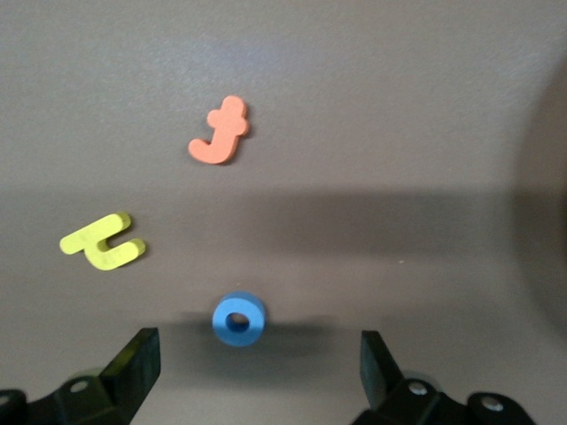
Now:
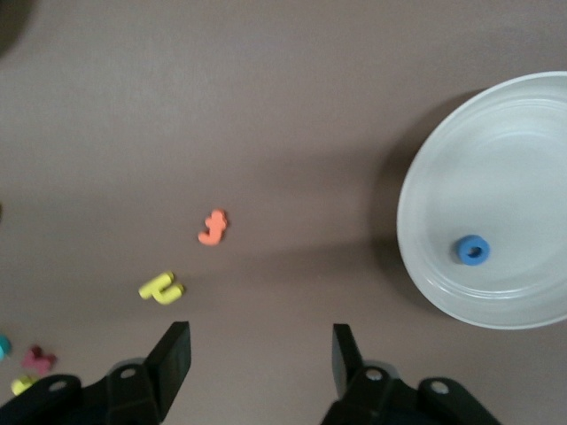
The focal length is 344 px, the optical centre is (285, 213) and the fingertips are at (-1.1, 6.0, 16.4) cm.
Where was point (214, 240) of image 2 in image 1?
[220, 155]
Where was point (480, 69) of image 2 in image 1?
out of view
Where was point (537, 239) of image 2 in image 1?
out of view
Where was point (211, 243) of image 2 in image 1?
[214, 160]
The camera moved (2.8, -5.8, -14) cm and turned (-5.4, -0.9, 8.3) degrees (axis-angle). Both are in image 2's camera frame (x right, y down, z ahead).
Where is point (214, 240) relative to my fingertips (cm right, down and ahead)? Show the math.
Same point in image 1: (220, 155)
Lens distortion: small
Corrected for the turn = (220, 155) rotated by (5.4, 0.9, -8.3) degrees = (214, 131)
Disparity in y = 131 - 240 = -109 px
Pixels from centre = 131 - 213 = -82 px
Depth = (focal length * move down - pixels from centre * move ahead) / disparity = (344 * (-5.8) - (-82) * (-14)) / (-109) = (-1995.2 - 1148) / (-109) = -3143.2 / (-109) = 28.8 cm
Right of the camera = (x - centre x) * depth / focal length = (214 - 285) * 28.8 / 344 = -5.9 cm
Down from the camera = (y - centre y) * depth / focal length = (240 - 213) * 28.8 / 344 = 2.3 cm
Offset = (right, down, depth) - fingertips = (-5.9, 2.3, 28.8) - (-1.1, 6.0, 16.4) = (-4.8, -3.7, 12.4) cm
Would closing now pinch that exact spot? no
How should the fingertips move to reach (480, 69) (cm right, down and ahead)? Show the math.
Same point in image 1: out of view, so can't triangulate
Estimated depth ~ 25.1 cm
Right of the camera ~ 14.4 cm
Down from the camera ~ -10.7 cm
Offset = (right, down, depth) - fingertips = (14.4, -10.7, 25.1) - (-1.1, 6.0, 16.4) = (15.5, -16.7, 8.7) cm
Would closing now pinch that exact spot? no
